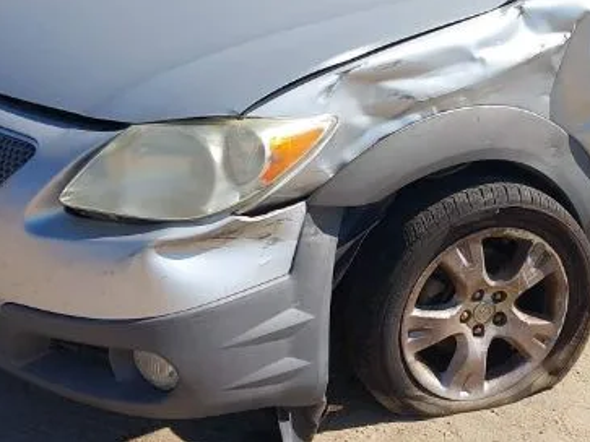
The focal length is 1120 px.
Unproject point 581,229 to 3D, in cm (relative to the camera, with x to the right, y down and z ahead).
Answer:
(83, 3, 318)

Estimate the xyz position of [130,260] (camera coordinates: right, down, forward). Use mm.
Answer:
(-363, 87, 2576)

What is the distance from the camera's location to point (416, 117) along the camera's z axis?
280cm

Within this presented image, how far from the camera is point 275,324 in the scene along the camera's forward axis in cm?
269

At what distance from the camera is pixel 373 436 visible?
3207mm

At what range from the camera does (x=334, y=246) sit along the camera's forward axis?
2.75 m

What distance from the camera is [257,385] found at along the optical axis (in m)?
2.75

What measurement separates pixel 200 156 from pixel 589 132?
1.18m

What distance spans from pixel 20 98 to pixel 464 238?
1.18 meters

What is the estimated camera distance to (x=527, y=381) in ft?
10.9

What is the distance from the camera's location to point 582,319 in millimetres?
3300

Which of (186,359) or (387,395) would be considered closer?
(186,359)

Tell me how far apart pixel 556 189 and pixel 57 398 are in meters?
1.56

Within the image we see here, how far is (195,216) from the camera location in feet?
8.52

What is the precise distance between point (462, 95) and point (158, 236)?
0.86 m

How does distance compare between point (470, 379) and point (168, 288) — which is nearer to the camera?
point (168, 288)

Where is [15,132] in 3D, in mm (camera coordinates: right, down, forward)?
(-655, -212, 2729)

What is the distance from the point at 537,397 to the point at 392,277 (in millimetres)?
823

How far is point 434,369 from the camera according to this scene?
3.23m

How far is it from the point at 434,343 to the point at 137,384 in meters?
0.85

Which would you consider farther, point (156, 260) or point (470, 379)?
point (470, 379)
